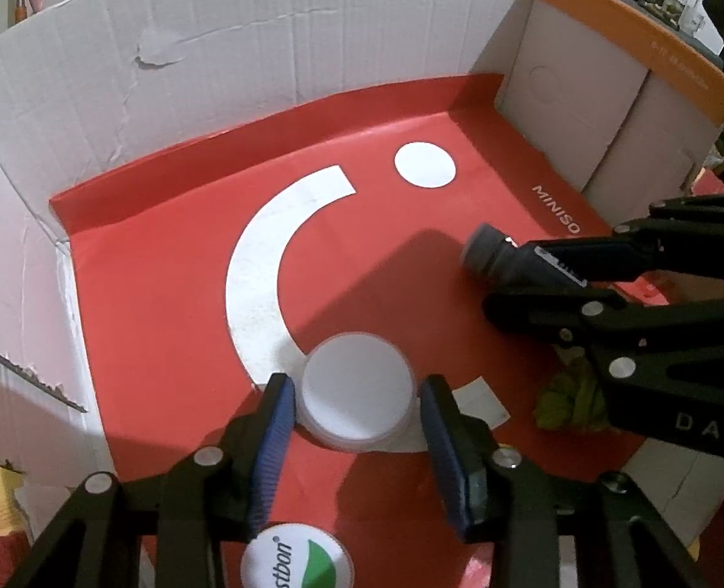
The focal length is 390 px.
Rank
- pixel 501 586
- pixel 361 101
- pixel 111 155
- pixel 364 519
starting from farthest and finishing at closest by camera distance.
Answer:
pixel 361 101
pixel 111 155
pixel 364 519
pixel 501 586

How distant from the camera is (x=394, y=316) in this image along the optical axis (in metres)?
0.147

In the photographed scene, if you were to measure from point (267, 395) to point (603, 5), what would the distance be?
0.226 metres

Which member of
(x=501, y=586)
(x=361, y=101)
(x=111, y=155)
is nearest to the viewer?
(x=501, y=586)

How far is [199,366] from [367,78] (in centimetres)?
15.1

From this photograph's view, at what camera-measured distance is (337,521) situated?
106 mm

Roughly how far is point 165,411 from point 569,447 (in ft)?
0.487

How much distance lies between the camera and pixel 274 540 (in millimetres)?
90

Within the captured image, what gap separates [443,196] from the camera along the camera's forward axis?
0.181 m

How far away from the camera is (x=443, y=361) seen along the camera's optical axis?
0.456 feet

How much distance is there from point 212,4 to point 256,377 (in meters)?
0.141

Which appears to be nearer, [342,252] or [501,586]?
[501,586]

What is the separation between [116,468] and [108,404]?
0.024 m

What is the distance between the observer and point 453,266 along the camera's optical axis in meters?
0.161

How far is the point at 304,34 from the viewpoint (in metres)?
0.136

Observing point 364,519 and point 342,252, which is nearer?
point 364,519

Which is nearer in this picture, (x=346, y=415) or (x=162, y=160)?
(x=346, y=415)

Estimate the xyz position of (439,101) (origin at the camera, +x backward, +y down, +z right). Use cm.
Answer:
(-20.1, -11.1, 4.5)

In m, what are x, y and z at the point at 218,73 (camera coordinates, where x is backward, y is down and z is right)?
(-0.131, -0.090, -0.059)

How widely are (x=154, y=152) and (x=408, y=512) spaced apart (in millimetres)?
171

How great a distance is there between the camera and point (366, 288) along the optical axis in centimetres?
15.2

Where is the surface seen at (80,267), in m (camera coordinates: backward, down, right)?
(-0.140, -0.012, -0.127)

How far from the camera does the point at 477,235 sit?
145 millimetres
